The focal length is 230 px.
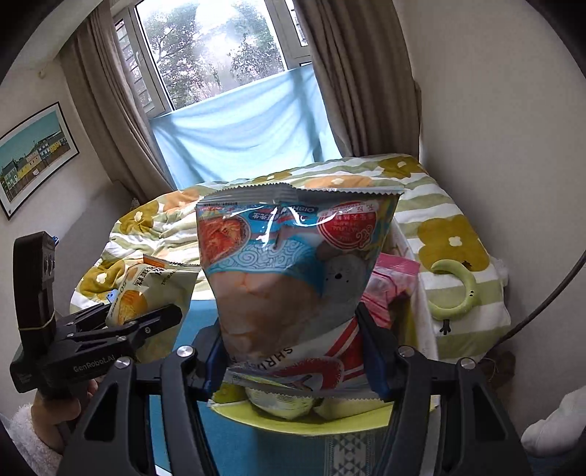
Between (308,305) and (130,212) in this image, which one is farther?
(130,212)

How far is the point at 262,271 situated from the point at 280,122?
1.488m

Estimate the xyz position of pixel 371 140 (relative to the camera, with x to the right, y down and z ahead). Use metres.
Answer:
(0.494, -0.701, 1.245)

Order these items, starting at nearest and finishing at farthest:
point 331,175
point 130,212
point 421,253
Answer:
point 421,253 < point 331,175 < point 130,212

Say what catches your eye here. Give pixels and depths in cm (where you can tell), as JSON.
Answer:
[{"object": "yellow-green snack box", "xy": [311, 425]}, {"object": "blue shrimp chips bag", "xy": [293, 278], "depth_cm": 8.0}, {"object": "green ring toy", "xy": [458, 293]}]

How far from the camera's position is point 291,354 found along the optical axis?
8.7 cm

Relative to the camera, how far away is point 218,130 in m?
1.329

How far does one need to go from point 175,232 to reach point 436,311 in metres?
1.216

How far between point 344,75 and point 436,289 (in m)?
1.158

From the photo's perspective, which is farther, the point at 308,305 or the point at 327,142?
the point at 327,142

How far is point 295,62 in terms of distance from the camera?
3.413 feet

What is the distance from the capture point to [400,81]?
930 millimetres

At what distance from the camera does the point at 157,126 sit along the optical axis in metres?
1.254

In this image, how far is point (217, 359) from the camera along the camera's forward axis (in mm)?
79

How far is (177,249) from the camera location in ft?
3.340

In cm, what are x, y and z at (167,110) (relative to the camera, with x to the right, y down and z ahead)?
(-91.3, -101.3, 119.6)

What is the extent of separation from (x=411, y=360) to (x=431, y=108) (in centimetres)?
133.4

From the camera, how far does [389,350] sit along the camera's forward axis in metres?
0.077
